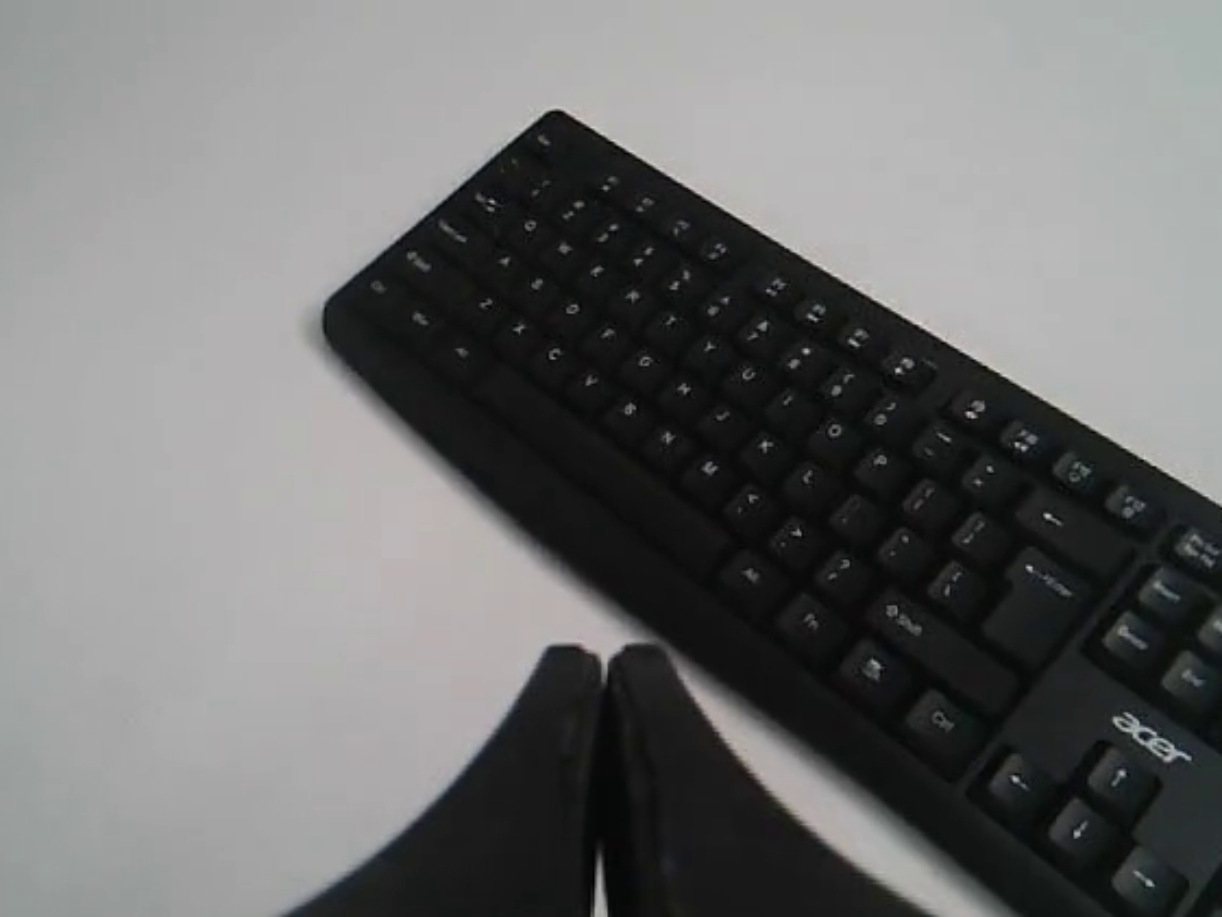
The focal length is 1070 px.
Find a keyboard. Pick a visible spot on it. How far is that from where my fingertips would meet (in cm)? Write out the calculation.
Where the fingertips would meet: pixel (602, 778), depth ~ 12.0 cm
Keyboard: pixel (1013, 626), depth ~ 33.1 cm
Ahead = object depth - fingertip depth = 33.1 - 12.0 = 21.1 cm
Right of the fingertips ~ 12.9 cm
Down from the fingertips ~ 1.2 cm
Straight-line distance = sqrt(ahead**2 + right**2 + down**2) = sqrt(21.1**2 + 12.9**2 + 1.2**2) = 24.8 cm
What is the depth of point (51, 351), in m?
0.449
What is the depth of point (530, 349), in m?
0.404
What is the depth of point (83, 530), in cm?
40.5
